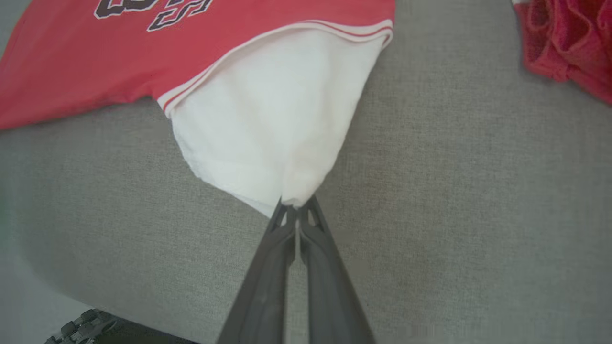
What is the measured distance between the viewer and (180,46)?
18.9cm

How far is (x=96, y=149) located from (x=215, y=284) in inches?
6.38

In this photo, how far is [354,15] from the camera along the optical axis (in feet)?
0.510

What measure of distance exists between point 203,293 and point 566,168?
0.881 ft

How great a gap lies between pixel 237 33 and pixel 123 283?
0.228 meters

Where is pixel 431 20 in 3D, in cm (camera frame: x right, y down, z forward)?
(9.3, -12.7, 17.2)

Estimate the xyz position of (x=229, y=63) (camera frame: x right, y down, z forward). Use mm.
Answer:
(-54, -90, 166)

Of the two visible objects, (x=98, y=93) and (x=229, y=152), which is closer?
(x=229, y=152)

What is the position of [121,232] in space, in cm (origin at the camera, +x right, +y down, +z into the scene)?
(-15.7, 3.6, 19.6)

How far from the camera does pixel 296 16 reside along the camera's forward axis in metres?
0.162

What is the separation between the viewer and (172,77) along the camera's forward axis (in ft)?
0.575

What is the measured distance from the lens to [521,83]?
156mm

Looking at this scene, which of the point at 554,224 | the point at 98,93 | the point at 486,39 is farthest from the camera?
the point at 98,93

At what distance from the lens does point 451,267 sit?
0.152m

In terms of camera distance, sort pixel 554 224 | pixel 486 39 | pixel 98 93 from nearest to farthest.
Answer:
pixel 554 224 → pixel 486 39 → pixel 98 93

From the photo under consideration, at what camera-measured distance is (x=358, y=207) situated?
16.3cm

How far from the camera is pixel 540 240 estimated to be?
0.472 ft

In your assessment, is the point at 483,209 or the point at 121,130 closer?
the point at 483,209

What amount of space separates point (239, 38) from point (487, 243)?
22.2 cm

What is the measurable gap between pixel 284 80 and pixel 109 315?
25.6 cm

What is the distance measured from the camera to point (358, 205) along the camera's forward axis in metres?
0.163

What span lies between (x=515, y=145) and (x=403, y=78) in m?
0.087

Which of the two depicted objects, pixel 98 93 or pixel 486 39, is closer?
pixel 486 39
